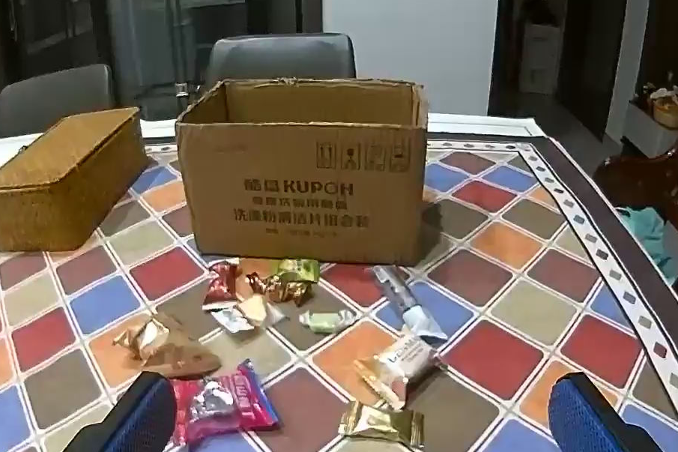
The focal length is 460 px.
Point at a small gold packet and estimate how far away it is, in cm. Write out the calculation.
Position in the image: (362, 420)
Edges: (341, 416), (423, 430)
Span in pixels = sqrt((423 - 341)^2 + (430 - 416)^2) = 83 px
Actual span: about 5.9 cm
Depth = focal length * actual span / span in pixels = 460 * 5.9 / 83 = 32.7 cm
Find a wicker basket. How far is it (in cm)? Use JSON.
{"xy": [49, 197], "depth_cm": 45.0}
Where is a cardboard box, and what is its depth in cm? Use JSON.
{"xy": [287, 166], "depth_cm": 41.1}
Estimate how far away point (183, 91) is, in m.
1.71
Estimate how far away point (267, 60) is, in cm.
107.6
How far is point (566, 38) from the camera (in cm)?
315.0
